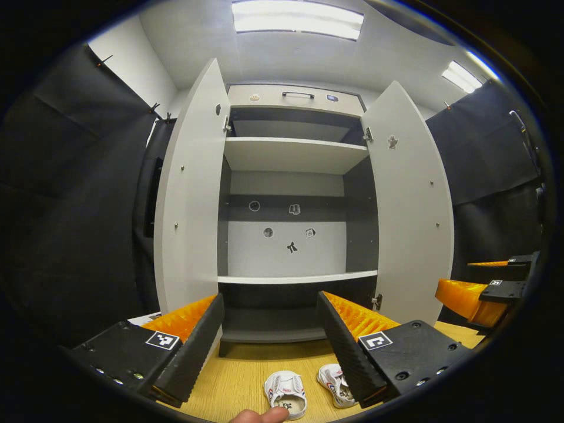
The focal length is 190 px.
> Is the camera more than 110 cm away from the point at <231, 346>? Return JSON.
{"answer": false}
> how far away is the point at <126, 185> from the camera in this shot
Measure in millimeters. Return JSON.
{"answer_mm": 682}
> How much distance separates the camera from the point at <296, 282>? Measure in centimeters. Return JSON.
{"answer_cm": 42.3}
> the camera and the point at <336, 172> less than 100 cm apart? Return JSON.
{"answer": true}
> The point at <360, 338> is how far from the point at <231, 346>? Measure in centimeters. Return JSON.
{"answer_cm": 64.9}
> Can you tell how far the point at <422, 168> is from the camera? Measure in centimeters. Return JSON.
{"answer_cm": 31.5}
